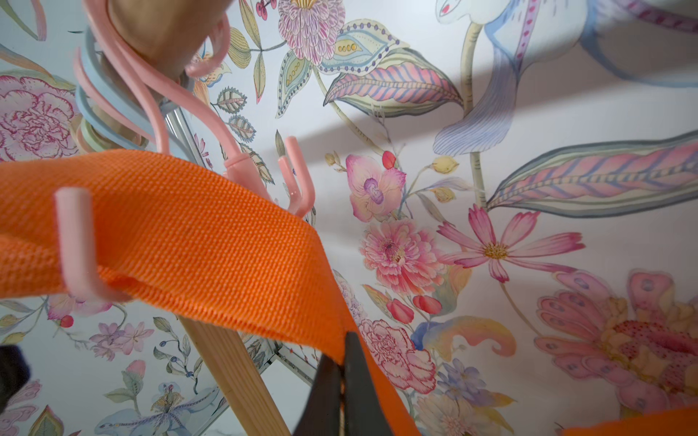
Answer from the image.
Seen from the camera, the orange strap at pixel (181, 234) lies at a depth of 7.6 cm.
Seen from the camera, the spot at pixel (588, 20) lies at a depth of 14.6 cm.
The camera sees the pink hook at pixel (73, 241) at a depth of 6.0 cm.
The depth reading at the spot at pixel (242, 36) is 34.3 cm.
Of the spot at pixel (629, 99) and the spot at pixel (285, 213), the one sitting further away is the spot at pixel (629, 99).
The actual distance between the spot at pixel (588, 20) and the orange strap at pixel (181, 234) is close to 23.8 cm.
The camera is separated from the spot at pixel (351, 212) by 33.7 cm.
